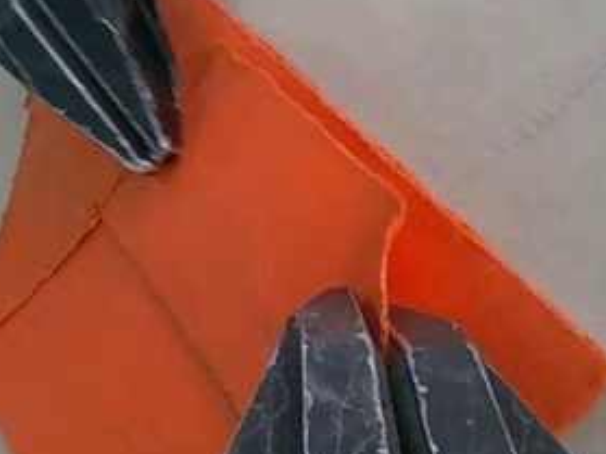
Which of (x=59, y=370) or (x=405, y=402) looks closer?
(x=405, y=402)

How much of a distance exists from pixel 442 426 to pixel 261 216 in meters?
0.060

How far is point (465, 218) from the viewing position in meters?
0.115

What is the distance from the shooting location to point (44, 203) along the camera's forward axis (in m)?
0.151

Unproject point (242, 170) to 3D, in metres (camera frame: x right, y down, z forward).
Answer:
(-0.009, -0.009, 0.128)

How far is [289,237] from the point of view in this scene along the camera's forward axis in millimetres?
118

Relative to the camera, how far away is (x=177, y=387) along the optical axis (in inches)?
4.88

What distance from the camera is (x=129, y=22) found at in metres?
0.124

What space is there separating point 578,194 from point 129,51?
0.214 ft

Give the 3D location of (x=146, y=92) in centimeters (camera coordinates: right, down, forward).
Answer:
(-2.2, -1.9, 12.2)

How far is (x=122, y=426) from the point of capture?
0.427 feet

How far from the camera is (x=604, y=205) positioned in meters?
0.107

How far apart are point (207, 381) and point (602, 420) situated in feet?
0.171

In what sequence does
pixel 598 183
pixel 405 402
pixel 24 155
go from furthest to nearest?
pixel 24 155 > pixel 598 183 > pixel 405 402

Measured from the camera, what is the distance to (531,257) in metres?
0.109

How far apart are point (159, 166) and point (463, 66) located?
0.160 feet

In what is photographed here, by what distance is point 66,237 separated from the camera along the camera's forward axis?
0.470 feet

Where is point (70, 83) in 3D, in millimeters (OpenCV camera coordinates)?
(-34, -21, 123)

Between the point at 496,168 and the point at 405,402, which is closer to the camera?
the point at 405,402

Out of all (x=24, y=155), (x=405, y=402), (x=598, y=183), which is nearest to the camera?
(x=405, y=402)

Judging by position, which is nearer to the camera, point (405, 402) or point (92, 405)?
point (405, 402)

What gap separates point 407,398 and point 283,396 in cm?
1.1
